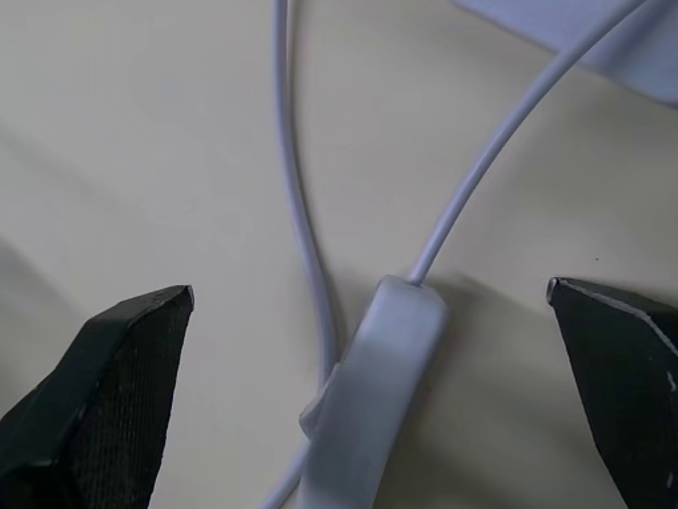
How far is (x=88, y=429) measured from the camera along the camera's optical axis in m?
0.06

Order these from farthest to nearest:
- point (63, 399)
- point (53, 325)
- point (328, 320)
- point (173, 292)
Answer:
point (53, 325) → point (328, 320) → point (173, 292) → point (63, 399)

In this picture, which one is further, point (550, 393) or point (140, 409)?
point (550, 393)

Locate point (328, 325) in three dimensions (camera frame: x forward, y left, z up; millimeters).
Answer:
(132, 3, -18)

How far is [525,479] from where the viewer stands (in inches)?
4.16

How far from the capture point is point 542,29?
108 millimetres

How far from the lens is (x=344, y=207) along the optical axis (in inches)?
5.37

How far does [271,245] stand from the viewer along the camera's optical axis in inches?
5.73

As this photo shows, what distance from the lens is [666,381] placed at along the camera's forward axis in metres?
0.07

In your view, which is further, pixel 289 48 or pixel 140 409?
pixel 289 48

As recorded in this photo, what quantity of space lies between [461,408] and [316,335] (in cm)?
4.0

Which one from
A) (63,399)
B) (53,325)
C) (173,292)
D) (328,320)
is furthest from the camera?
(53,325)

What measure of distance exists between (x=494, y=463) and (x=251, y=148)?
0.342 ft

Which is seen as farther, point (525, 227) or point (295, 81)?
point (295, 81)

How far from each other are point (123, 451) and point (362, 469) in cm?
5.2

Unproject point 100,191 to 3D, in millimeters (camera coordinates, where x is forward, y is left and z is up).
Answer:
(182, 84, 22)

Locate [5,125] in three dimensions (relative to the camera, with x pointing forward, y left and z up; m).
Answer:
(0.219, 0.143, 0.055)

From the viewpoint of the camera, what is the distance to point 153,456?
0.265ft

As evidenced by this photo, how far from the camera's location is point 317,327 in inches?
5.26

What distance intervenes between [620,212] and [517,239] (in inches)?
0.78

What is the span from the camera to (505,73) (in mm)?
119

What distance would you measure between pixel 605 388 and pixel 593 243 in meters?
0.03

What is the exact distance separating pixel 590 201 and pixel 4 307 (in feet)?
0.68
